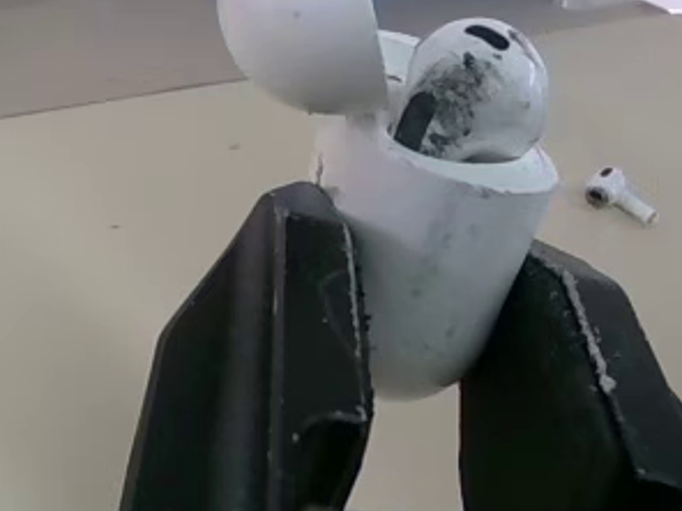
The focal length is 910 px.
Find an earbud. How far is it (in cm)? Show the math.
Pixel: (473, 107)
Endpoints: (461, 159), (495, 22)
Apparent size = √((495 - 461)² + (159 - 22)²) = 141 px
Real size ≈ 1.3 cm
Depth = focal length · real size / apparent size = 910 · 1.3 / 141 = 8.4 cm
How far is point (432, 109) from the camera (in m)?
0.079
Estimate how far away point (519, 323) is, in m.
0.077
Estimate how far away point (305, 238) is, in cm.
7.5
